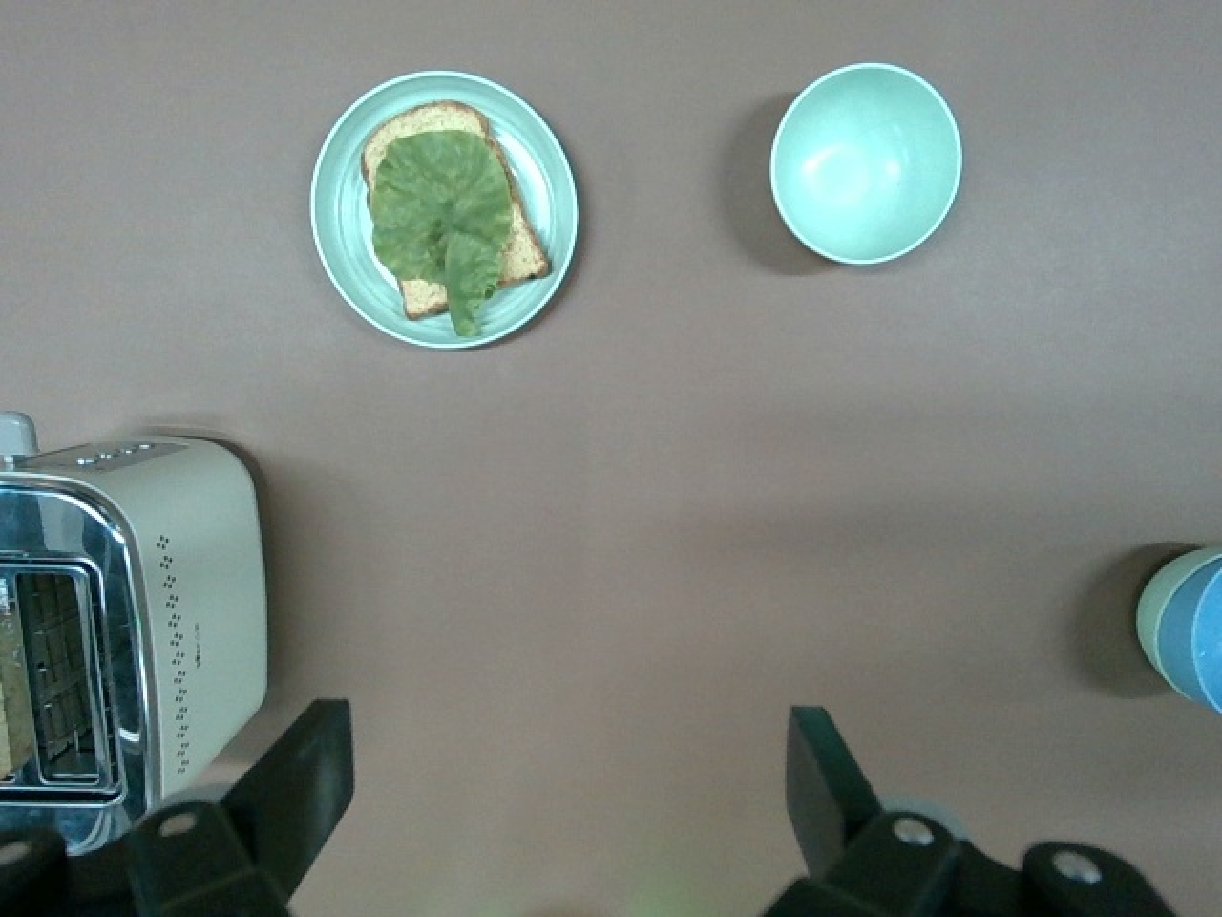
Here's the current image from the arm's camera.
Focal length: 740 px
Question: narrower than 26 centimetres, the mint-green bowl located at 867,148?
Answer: Yes

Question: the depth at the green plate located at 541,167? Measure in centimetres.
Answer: Approx. 55.5 centimetres

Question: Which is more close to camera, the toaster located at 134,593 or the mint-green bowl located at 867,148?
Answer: The toaster

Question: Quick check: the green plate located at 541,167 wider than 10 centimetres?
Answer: Yes

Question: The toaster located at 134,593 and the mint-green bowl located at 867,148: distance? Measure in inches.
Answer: Approx. 23.0 inches

